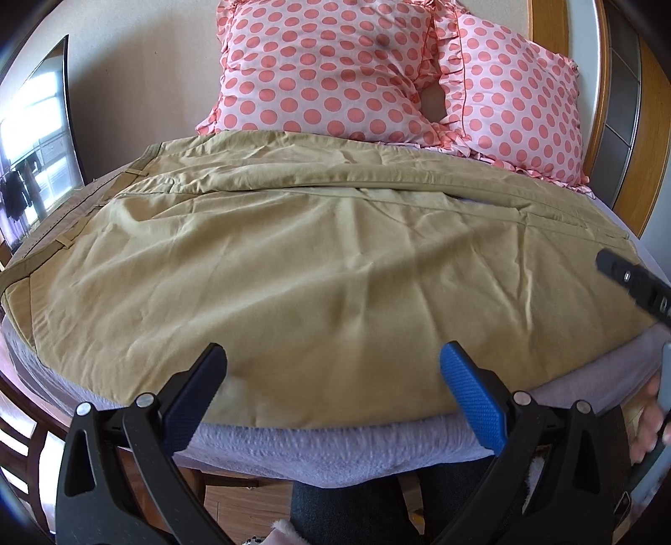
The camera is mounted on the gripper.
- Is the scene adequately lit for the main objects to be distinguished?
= Yes, the scene is well lit, and the main objects can be clearly distinguished.
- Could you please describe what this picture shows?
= The picture shows a tan cloth spread over a bed with a pale purple-grey cover and two pink ruffled pillows, with dark gripper jaws in the foreground.
- Which of these two is further from the camera: the spot at (127,233), the spot at (283,85)?
= spot at (283,85)
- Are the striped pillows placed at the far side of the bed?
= The pillows at the far side of the bed are polka-dotted rather than striped.
